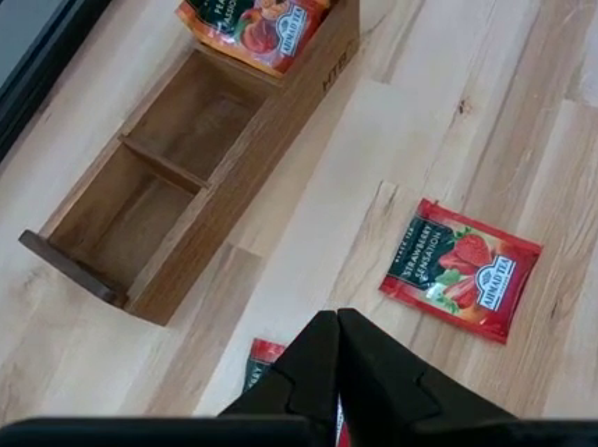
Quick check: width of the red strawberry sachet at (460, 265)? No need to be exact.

7 cm

